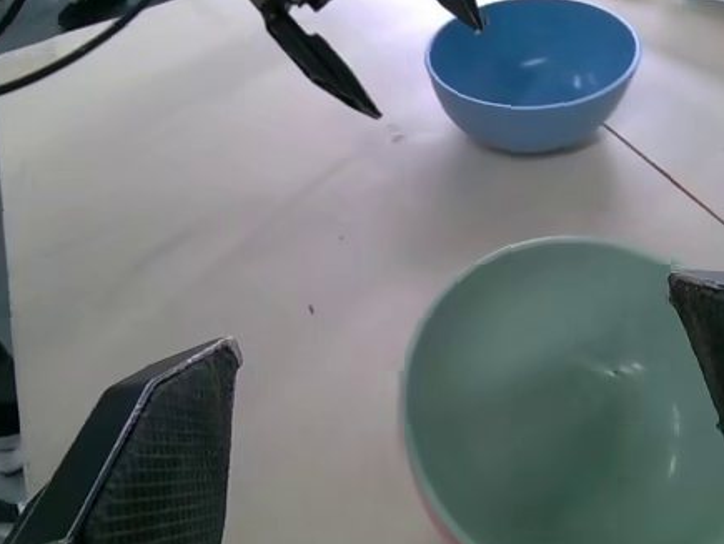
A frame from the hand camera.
Depth estimate for point (614,423), please.
24 cm.

What's the depth to point (333,243)?
39 cm.

Estimate the distance from the camera to point (585,416).
25 cm.

I'd like the distance from the camera to point (198,433).
8 cm.

For the log: distance between point (198,433) and point (128,498)?
2 cm.

